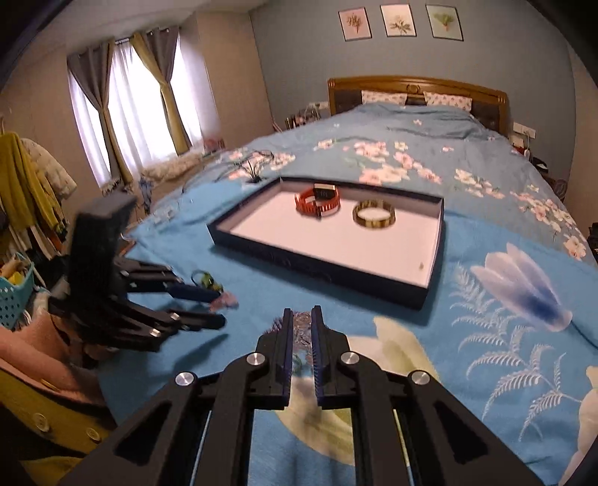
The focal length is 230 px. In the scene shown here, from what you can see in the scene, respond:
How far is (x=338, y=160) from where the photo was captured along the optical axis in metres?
0.63

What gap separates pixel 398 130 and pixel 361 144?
53.0 centimetres

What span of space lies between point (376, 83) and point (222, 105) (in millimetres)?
1644

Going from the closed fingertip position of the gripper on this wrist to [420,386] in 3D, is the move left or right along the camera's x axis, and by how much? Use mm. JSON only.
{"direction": "right", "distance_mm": 37}

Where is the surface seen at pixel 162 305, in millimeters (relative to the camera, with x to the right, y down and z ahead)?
(-172, 58, 247)

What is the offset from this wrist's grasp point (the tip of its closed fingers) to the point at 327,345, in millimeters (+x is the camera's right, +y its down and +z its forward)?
(10, -2, -42)

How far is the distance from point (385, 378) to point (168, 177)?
2.37 meters

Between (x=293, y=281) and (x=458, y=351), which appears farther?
(x=293, y=281)

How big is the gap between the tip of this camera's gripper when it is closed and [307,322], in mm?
26

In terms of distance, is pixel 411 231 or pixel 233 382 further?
pixel 411 231

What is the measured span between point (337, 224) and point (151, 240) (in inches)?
13.95

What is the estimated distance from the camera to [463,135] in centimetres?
108.4

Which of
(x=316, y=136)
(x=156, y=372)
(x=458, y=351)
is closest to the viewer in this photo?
(x=458, y=351)

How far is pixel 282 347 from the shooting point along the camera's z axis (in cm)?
8.7

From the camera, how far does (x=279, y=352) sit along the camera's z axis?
0.275ft

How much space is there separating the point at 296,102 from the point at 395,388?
296.5 centimetres

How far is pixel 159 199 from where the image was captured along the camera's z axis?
186.0cm

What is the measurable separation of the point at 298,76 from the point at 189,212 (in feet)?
8.49

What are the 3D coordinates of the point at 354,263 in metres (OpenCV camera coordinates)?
(0.060, 0.005, 0.251)

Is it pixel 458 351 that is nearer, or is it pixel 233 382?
pixel 233 382

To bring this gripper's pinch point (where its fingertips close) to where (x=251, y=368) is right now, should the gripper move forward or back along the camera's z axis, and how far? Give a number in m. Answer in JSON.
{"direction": "back", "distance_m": 0.058}

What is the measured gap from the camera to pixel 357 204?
330 mm

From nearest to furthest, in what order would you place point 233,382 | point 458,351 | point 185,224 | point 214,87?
point 233,382
point 458,351
point 185,224
point 214,87

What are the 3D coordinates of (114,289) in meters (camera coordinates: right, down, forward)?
(-0.171, 0.028, 0.159)

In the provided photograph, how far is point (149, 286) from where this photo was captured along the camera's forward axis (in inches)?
7.91

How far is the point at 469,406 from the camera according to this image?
108 millimetres

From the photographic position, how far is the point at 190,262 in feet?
1.01
